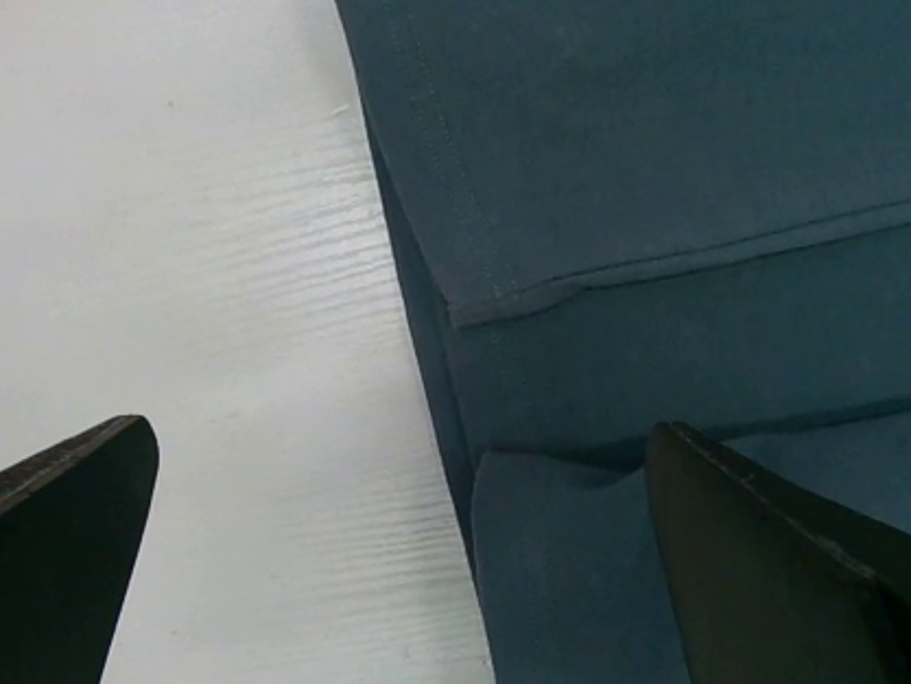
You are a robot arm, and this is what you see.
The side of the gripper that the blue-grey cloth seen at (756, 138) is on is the right.
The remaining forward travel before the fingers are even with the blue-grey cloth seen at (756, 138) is 4.7 in.
